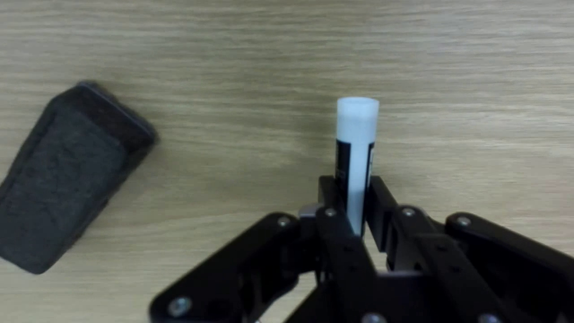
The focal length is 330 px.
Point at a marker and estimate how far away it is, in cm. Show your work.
Pixel: (357, 109)
Edges: (335, 165), (371, 166)
Span in the image = √((371 - 335)² + (166 - 165)²) = 36 px
True span ≈ 1.6 cm
Depth = focal length · true span / span in the image = 330 · 1.6 / 36 = 14.7 cm
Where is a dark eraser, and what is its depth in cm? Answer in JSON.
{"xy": [88, 142], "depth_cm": 17.2}
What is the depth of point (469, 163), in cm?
19.5
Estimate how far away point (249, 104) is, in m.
0.188
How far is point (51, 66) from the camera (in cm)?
18.4
